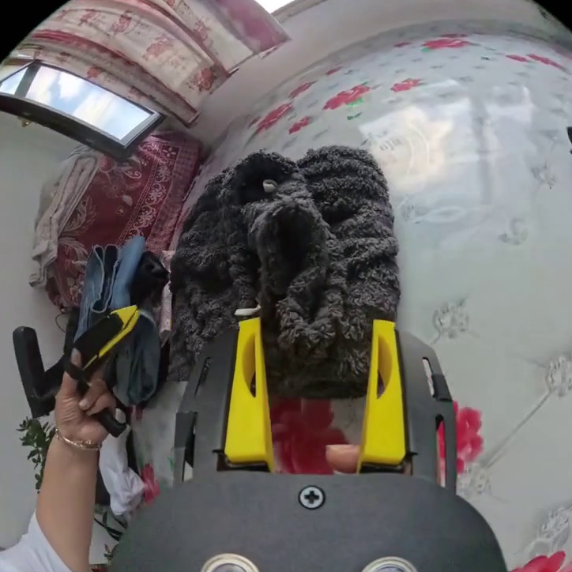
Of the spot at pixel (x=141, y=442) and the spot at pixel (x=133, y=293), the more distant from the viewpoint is the spot at pixel (x=141, y=442).
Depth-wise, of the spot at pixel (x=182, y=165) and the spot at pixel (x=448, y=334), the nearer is the spot at pixel (x=448, y=334).
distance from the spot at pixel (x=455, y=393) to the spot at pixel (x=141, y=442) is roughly 903 mm
